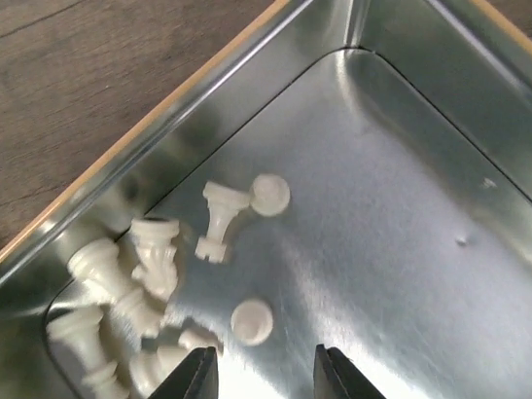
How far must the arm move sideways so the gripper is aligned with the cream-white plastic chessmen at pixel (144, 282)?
left: 46 millimetres
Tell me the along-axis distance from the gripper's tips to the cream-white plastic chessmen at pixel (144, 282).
around 50 millimetres
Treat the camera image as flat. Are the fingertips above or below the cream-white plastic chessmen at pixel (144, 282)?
below
